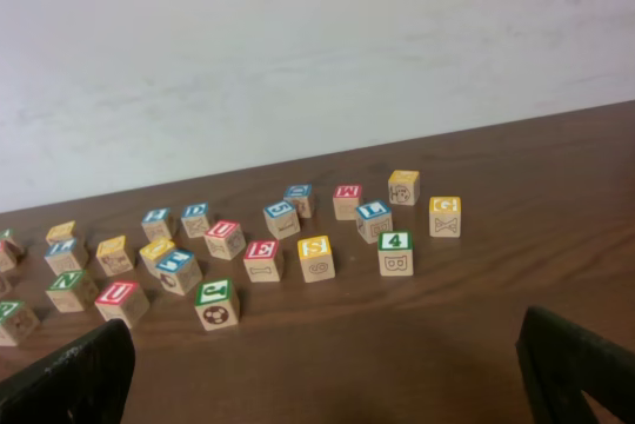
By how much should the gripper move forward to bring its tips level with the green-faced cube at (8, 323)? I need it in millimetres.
Around 201 millimetres
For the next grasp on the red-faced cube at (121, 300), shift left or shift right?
Left
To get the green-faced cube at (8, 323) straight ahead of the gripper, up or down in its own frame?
Down
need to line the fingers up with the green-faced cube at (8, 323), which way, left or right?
Left
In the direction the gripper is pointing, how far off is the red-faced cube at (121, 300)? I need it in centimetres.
Around 20.5 centimetres
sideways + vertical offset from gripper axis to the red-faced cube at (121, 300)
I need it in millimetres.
Left 178 millimetres, then down 146 millimetres
